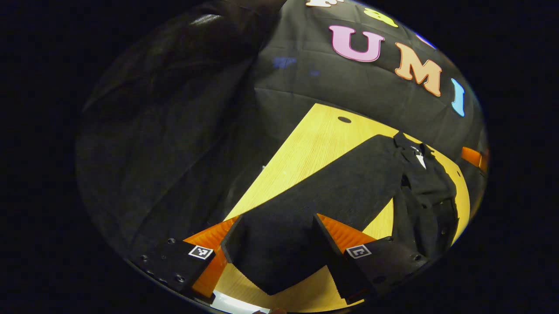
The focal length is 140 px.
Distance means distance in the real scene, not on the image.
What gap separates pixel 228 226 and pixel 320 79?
81.0 cm

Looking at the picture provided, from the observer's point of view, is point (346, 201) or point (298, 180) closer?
point (346, 201)

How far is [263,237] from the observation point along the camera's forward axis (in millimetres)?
131

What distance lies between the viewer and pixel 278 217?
156 millimetres

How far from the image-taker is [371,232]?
142 mm

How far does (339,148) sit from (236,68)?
22.54 inches

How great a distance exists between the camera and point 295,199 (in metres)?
0.183

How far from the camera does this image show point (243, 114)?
0.701 m

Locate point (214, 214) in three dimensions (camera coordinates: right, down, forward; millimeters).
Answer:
(-347, 335, 618)

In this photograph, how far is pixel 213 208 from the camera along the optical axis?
1.970 ft

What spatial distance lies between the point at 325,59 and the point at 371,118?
1.515ft

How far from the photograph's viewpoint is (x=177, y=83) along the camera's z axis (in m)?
0.257

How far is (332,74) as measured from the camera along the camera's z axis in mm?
575

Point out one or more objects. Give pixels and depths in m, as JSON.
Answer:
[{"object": "wooden table", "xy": [314, 144], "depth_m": 0.301}]

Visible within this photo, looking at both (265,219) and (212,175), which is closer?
(265,219)

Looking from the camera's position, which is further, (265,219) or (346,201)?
(346,201)

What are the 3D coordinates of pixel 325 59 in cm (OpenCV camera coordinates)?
(24.7, -61.3, 53.2)

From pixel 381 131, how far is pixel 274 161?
46.7 centimetres
